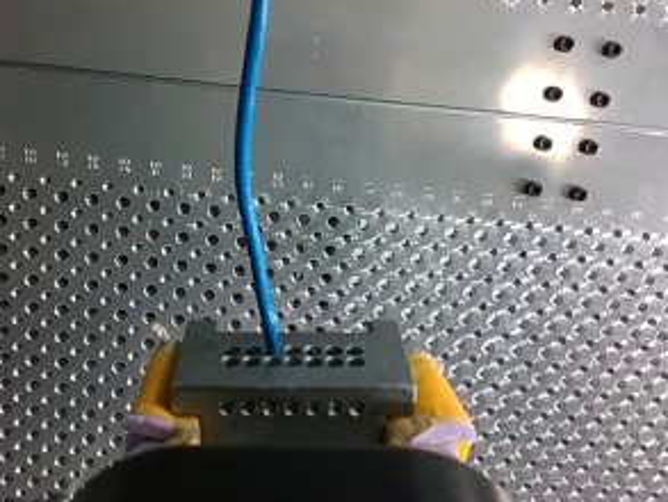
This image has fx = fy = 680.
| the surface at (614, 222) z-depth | 47.3 centimeters. |
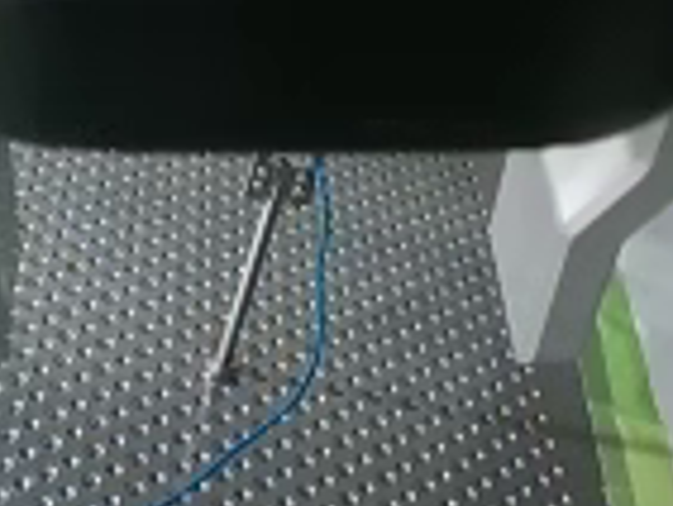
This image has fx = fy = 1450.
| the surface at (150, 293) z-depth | 76.3 centimeters. |
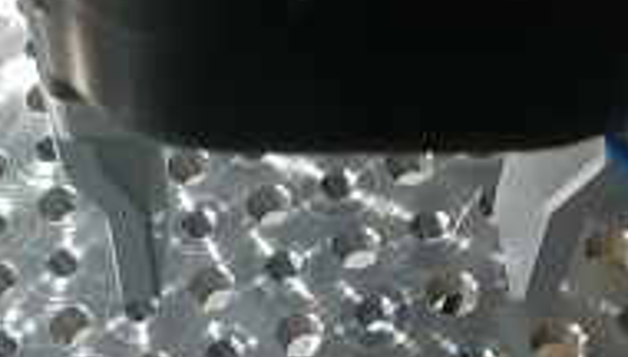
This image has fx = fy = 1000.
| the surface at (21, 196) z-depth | 21.0 centimeters. |
